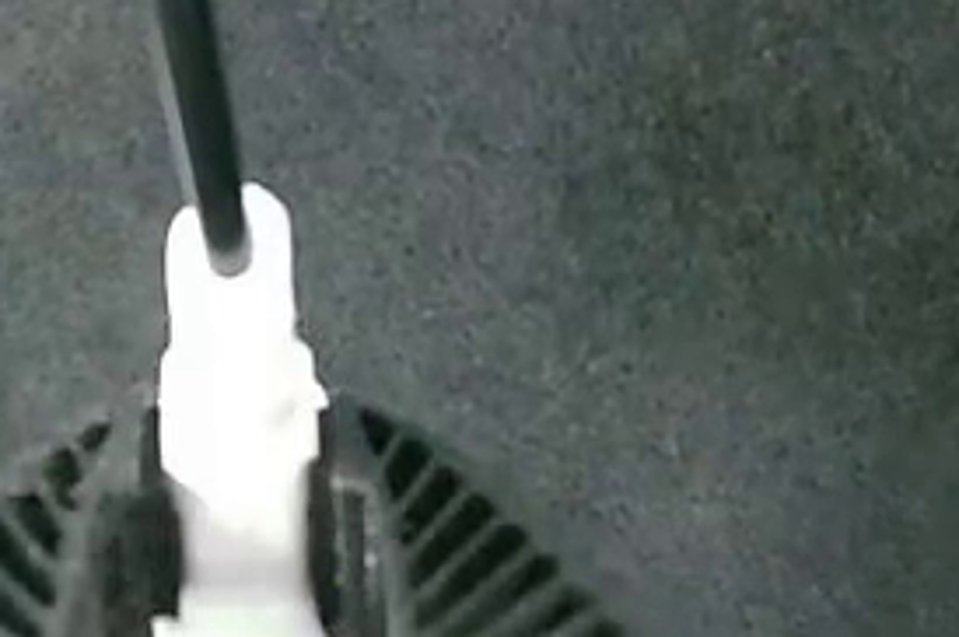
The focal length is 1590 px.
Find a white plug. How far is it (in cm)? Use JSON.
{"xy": [239, 348], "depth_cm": 12.3}
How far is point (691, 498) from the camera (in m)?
0.18
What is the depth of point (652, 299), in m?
0.18
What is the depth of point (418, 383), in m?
0.19
